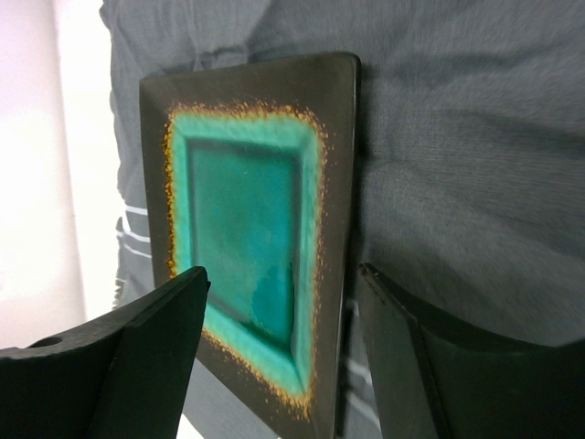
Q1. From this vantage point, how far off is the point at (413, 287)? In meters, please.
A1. 0.138 meters.

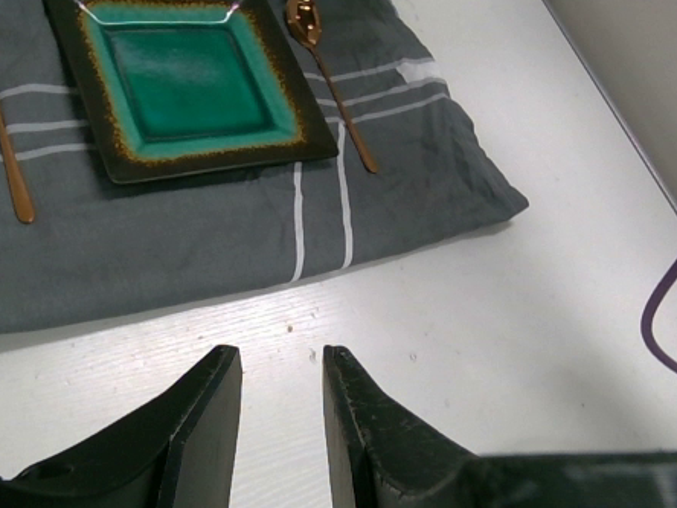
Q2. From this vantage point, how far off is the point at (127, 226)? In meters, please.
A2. 0.421 meters.

